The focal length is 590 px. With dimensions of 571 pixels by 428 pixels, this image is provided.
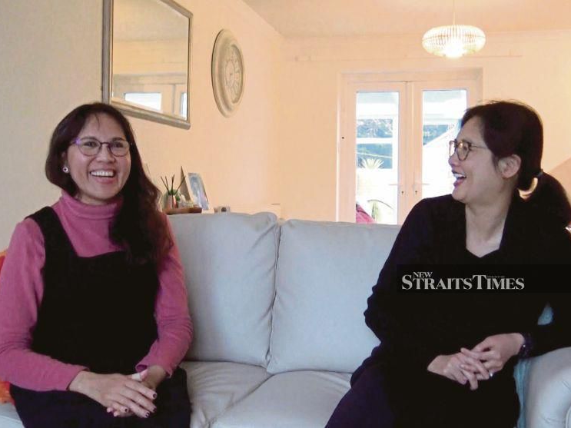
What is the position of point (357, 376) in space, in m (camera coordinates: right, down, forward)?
(0.18, 0.41, 1.48)

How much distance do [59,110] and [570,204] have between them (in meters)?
2.03

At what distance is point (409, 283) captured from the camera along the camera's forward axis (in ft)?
5.18

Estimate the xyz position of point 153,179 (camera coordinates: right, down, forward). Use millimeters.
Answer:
(-758, -198, 3374)

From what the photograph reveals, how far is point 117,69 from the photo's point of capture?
2959 millimetres

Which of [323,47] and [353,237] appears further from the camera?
[323,47]

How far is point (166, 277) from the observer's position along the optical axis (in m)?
1.61

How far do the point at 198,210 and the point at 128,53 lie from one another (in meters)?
0.98

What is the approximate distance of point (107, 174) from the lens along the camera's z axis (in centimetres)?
151

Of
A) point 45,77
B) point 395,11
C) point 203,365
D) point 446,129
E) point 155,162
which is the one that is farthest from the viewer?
point 446,129

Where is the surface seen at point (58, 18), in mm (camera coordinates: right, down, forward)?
(-970, -835, 2513)

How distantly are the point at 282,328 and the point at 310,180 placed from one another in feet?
14.5

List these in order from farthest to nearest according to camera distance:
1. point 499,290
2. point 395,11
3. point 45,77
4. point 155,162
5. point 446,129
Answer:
1. point 446,129
2. point 395,11
3. point 155,162
4. point 45,77
5. point 499,290

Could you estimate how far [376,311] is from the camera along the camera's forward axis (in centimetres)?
157

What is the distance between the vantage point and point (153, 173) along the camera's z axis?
3.39 meters

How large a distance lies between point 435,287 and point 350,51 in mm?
4954

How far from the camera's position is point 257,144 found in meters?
5.51

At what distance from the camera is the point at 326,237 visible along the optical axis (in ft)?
6.22

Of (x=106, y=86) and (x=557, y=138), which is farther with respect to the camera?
(x=557, y=138)

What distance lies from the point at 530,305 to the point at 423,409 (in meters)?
0.46

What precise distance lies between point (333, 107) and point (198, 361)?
4.64 m

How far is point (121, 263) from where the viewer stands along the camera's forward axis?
59.5 inches

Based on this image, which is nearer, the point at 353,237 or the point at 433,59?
the point at 353,237
